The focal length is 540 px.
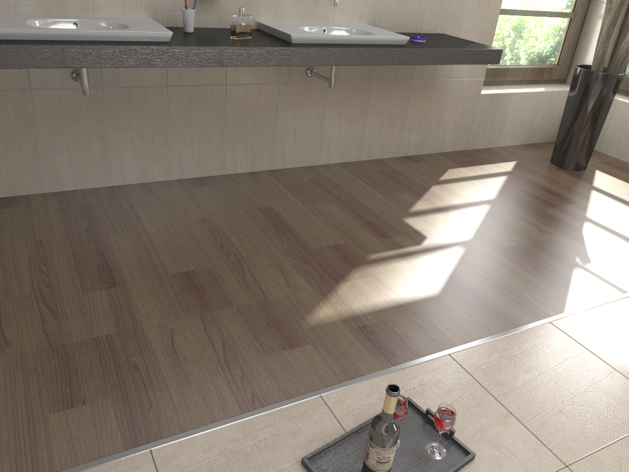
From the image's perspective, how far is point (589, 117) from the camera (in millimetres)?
3504

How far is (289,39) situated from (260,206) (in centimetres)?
81

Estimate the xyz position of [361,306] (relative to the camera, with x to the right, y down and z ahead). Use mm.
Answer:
(177, 267, 2051)

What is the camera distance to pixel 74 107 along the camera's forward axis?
254 centimetres

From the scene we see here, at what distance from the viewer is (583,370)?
184cm

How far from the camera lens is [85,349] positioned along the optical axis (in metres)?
1.71

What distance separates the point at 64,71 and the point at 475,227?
2.08m

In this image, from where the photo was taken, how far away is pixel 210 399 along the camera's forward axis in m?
1.57

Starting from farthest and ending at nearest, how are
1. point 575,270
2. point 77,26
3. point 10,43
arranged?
point 575,270, point 77,26, point 10,43

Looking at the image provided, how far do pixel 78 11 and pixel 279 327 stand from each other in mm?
1649

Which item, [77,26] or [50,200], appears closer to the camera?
[77,26]

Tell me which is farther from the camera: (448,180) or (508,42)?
(508,42)

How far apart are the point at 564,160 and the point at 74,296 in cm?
317

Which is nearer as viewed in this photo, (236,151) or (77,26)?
(77,26)

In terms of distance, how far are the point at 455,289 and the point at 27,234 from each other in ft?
5.90

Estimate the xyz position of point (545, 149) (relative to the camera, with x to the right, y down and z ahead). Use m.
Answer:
(1.72, -0.64, 4.06)

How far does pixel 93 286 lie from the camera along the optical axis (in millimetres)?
2011

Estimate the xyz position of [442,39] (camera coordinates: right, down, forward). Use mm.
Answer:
(727, -1118, 3094)

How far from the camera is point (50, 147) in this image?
257 centimetres

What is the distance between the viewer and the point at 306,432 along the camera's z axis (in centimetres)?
150

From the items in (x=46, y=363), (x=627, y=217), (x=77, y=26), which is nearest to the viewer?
(x=46, y=363)

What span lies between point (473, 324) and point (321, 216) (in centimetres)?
99

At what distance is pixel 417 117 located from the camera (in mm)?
3530
